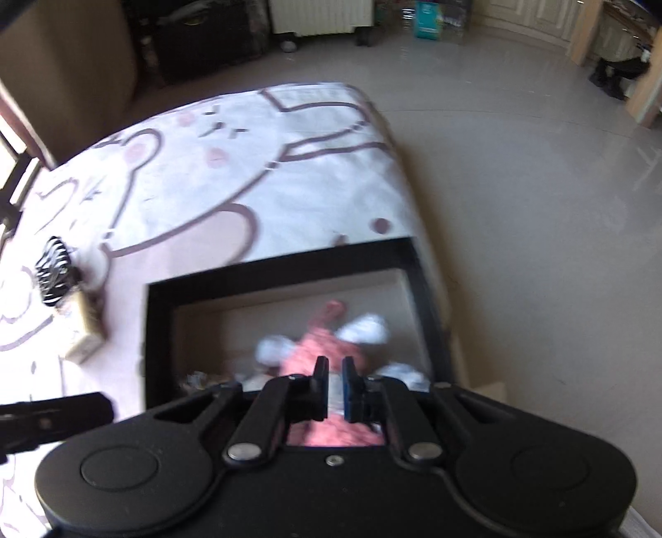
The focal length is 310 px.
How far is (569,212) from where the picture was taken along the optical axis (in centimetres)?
51.7

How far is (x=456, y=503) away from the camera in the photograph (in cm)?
4.1

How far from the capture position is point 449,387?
0.087 metres

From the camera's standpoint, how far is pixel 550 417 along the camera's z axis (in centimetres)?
35.7

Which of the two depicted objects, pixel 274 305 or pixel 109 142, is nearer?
pixel 274 305

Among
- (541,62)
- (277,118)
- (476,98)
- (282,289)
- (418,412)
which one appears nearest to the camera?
(418,412)

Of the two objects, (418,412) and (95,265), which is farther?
(95,265)

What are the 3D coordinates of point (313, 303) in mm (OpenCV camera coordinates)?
(-20, 13, 259)

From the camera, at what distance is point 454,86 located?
2.374ft

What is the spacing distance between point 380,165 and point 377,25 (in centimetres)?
104.1

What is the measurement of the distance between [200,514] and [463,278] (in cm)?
48.2

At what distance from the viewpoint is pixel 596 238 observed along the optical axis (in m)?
0.488

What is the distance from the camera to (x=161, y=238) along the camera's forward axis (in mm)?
302

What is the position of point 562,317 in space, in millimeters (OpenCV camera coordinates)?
(387, 51, 423)

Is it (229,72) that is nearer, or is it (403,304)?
(403,304)

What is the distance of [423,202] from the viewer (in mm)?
528

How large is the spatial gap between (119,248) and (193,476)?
1.171 ft

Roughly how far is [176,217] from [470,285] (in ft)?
1.400

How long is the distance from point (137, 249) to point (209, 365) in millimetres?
173

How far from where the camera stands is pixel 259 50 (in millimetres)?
810

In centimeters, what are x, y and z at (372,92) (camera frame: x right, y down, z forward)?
(9.4, -52.3, 70.3)

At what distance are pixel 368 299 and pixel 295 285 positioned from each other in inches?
2.45

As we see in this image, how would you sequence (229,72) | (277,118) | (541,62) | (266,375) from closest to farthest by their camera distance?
1. (266,375)
2. (277,118)
3. (229,72)
4. (541,62)
